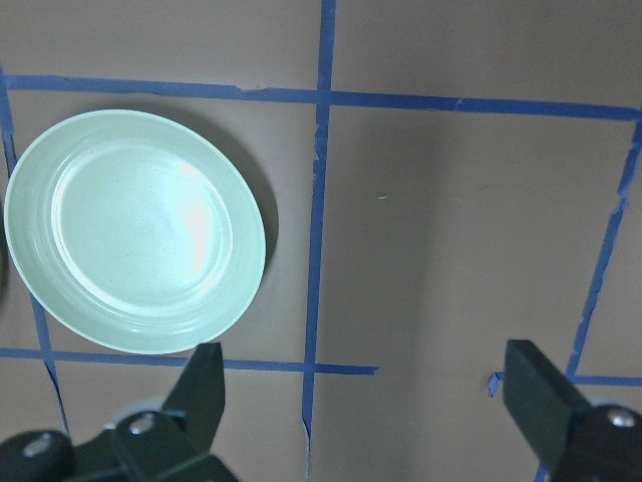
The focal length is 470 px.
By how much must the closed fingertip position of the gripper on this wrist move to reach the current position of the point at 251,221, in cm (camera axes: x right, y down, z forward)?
(-7.0, -5.3, 19.9)

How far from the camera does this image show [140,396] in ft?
1.436

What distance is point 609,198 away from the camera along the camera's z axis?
0.367 m

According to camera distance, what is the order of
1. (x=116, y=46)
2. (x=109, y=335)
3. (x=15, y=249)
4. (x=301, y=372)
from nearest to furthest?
1. (x=116, y=46)
2. (x=15, y=249)
3. (x=109, y=335)
4. (x=301, y=372)

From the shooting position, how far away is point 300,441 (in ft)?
1.494

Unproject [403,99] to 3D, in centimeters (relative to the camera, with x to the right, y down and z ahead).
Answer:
(5.5, -10.2, 34.2)

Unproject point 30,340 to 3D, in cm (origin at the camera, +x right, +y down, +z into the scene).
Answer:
(-26.6, 9.0, 41.7)

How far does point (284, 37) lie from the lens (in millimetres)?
327

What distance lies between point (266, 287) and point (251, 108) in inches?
5.75

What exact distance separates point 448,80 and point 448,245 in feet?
0.418

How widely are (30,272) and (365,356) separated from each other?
0.934ft

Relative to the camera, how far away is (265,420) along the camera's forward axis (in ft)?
1.464

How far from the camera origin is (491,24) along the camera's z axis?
0.323 meters

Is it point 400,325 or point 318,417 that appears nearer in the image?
point 400,325

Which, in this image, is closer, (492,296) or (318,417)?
(492,296)

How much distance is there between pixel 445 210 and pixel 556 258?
0.103 metres

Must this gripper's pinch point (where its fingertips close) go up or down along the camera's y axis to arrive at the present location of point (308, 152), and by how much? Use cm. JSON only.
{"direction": "up", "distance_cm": 10.5}

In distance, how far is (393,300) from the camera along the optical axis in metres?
0.400

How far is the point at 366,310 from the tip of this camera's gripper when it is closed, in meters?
0.247

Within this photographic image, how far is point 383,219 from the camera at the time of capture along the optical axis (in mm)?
374

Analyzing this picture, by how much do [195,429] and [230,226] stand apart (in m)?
0.263

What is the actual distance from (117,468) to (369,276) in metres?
0.311

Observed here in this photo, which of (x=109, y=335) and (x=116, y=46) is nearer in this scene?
(x=116, y=46)

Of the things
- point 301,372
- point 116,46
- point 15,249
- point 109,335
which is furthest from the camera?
point 301,372

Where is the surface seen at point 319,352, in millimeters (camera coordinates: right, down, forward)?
(-8, 101, 419)

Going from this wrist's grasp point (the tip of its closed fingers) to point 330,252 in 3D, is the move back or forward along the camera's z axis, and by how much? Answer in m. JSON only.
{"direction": "forward", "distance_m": 0.225}

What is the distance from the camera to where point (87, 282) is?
1.263 ft
